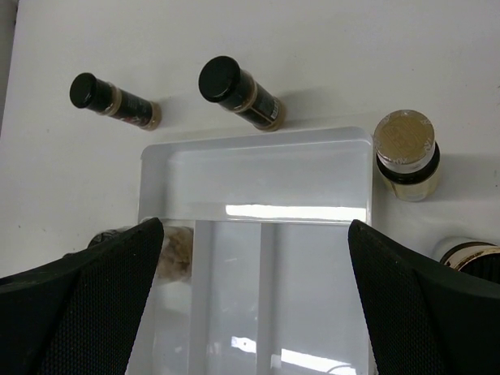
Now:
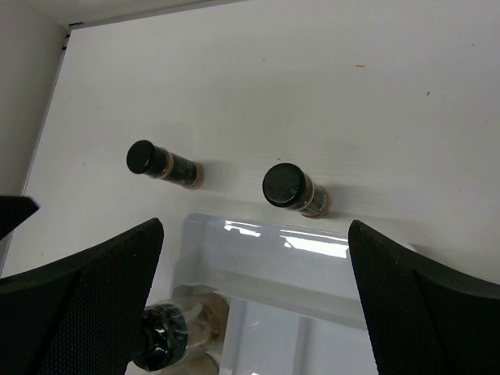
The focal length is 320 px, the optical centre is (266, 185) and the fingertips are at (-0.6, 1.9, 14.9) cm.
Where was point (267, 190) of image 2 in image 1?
[202, 86]
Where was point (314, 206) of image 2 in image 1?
[262, 109]
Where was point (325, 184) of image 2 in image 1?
[278, 94]
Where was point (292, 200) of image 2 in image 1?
[228, 92]
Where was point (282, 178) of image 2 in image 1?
[216, 70]
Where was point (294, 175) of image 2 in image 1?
[229, 66]
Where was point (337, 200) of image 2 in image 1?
[291, 109]
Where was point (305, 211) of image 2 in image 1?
[254, 116]
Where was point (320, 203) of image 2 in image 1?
[270, 107]
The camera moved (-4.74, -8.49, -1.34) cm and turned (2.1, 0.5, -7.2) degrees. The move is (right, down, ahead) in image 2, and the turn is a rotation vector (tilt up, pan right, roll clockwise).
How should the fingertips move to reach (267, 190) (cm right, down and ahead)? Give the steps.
In image 1: (202, 86)
Lens distortion: small
Without the rotation = (202, 86) rotated by (-2.1, -0.5, 7.2) degrees = (212, 91)
Shift in y = 91 - 190 = -99 px
Pixels from centre = 91 - 185 = -94 px
Depth = (focal length · move down - pixels from centre · move ahead) / shift = (320 · (-8.49) - (-94) · (-1.34)) / (-99) = (-2716.8 - 125.96) / (-99) = -2842.76 / (-99) = 28.7 cm
Right of the camera = (x - centre x) · depth / focal length = (267 - 266) · 28.7 / 320 = 0.1 cm
Down from the camera = (y - centre y) · depth / focal length = (190 - 185) · 28.7 / 320 = 0.4 cm
From the fingertips = (right, down, depth) - fingertips = (0.1, 0.4, 28.7) - (-0.6, 1.9, 14.9) = (0.7, -1.5, 13.8) cm
Is that point where the fingertips would close? no
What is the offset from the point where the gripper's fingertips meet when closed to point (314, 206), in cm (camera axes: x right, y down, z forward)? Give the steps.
In image 1: (262, 109)
Lens distortion: small
Without the rotation = (262, 109) rotated by (-2.1, -0.5, 7.2) degrees = (268, 121)
Shift in y = 121 - 206 = -85 px
Pixels from centre = 121 - 185 = -64 px
Depth = (focal length · move down - pixels from centre · move ahead) / shift = (320 · (-8.49) - (-64) · (-1.34)) / (-85) = (-2716.8 - 85.76) / (-85) = -2802.56 / (-85) = 33.0 cm
Right of the camera = (x - centre x) · depth / focal length = (314 - 266) · 33.0 / 320 = 5.0 cm
Down from the camera = (y - centre y) · depth / focal length = (206 - 185) · 33.0 / 320 = 2.2 cm
From the fingertips = (right, down, depth) - fingertips = (5.0, 2.2, 33.0) - (-0.6, 1.9, 14.9) = (5.6, 0.3, 18.1) cm
Is that point where the fingertips would close? no
